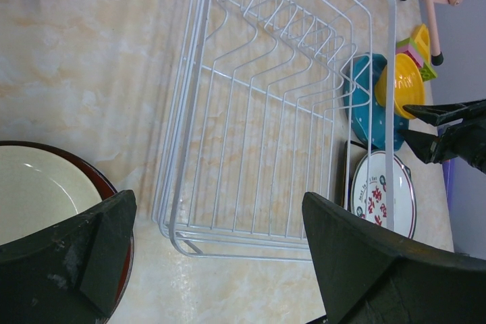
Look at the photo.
Measured at the fingertips, my distance to the dish rack @ (258, 133) is 287 millimeters.
Lining my fingers up with the round white patterned plate @ (6, 190) takes a sideways move of 184 millimeters to the left.
The depth of the round white patterned plate @ (6, 190) is 252 millimeters.
